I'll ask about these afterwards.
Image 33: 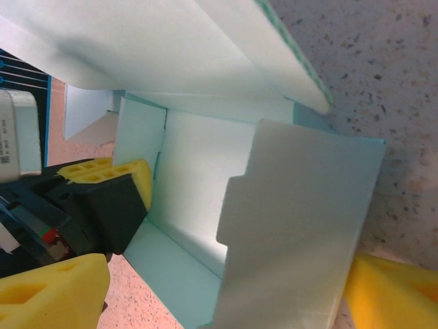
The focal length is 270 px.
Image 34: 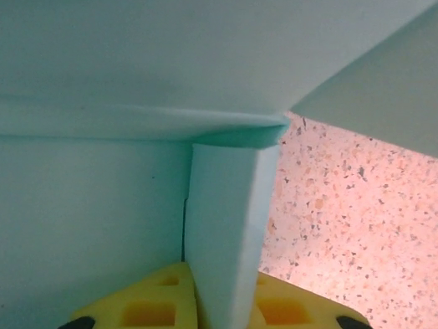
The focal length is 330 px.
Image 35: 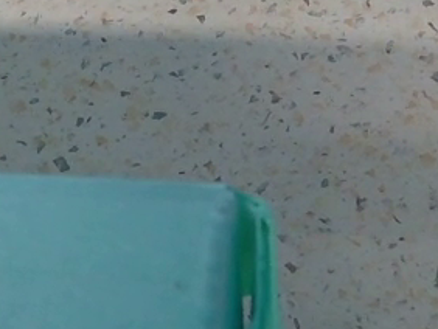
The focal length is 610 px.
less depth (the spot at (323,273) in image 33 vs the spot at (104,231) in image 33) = the spot at (323,273) in image 33
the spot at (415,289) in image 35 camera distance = 13.9 cm
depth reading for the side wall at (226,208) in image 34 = 6.4 cm
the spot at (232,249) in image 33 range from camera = 7.6 cm
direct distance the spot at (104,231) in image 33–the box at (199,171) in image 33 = 7.4 cm
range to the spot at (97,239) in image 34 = 8.0 cm
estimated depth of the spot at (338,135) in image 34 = 12.8 cm
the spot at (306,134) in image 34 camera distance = 11.9 cm
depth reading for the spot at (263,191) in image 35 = 15.1 cm
